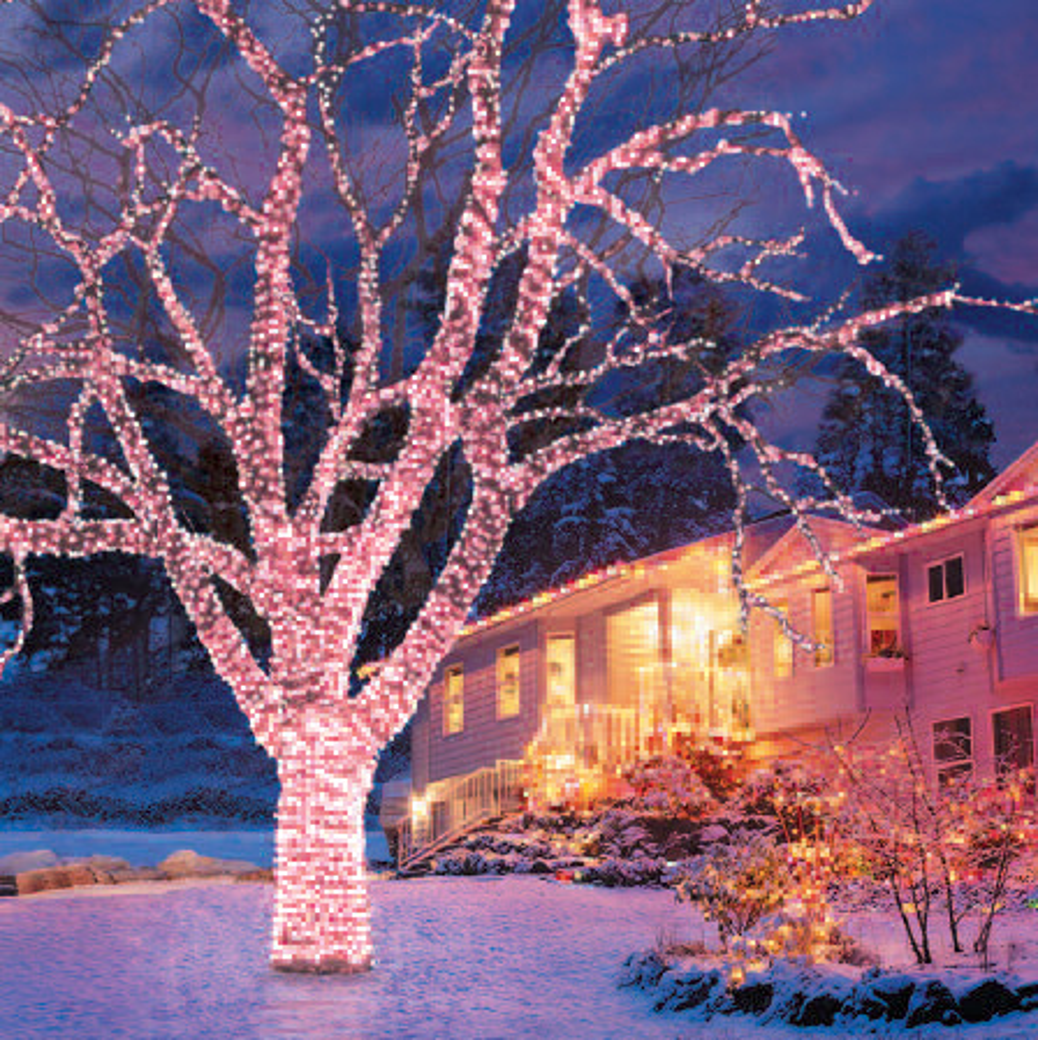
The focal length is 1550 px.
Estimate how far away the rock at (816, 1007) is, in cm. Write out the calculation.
Edges: (790, 1021), (842, 1001)
Actual size ≈ 39.9 cm
Size in pixels = √((842 - 790)² + (1021 - 1001)²) = 56 px
Depth = focal length · actual size / size in pixels = 1550 · 39.9 / 56 = 1104.4 cm
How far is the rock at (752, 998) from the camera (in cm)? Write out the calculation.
Edges: (732, 997), (773, 997)
Actual size ≈ 31.6 cm
Size in pixels = 773 - 732 = 41 px
Depth = focal length · actual size / size in pixels = 1550 · 31.6 / 41 = 1194.6 cm
